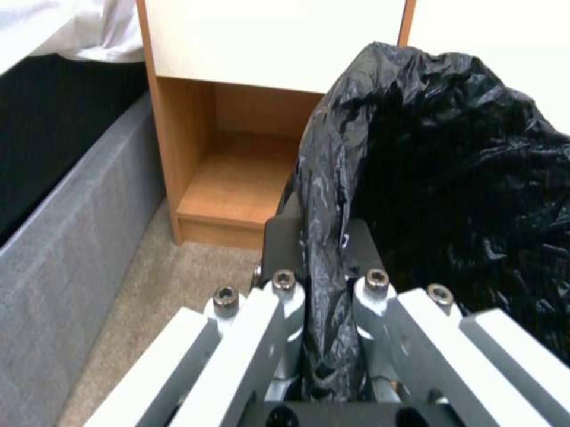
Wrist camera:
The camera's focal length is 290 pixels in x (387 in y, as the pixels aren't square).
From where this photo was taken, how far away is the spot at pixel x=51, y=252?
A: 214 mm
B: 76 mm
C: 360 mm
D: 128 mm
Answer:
C: 360 mm
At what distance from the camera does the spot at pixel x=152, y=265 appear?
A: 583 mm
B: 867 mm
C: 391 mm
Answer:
A: 583 mm
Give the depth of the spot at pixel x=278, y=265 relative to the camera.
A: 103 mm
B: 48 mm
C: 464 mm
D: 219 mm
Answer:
A: 103 mm
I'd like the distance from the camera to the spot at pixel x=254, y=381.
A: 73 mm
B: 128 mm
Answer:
A: 73 mm
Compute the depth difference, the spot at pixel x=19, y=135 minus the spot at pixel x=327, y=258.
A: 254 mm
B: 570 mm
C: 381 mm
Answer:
A: 254 mm
